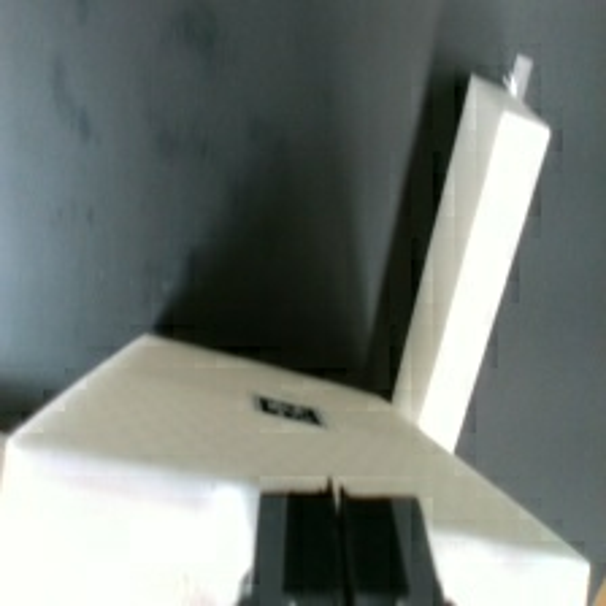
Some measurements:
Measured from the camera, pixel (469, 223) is seventeen centimetres away.
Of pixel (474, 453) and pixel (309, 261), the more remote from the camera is pixel (474, 453).
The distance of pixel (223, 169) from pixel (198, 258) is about three centimetres.
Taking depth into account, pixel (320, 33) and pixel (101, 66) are nine centimetres apart.
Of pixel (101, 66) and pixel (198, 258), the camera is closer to pixel (101, 66).
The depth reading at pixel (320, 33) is seventeen centimetres.
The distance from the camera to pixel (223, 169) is eighteen centimetres.
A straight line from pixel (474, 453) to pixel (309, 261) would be twelve centimetres long.
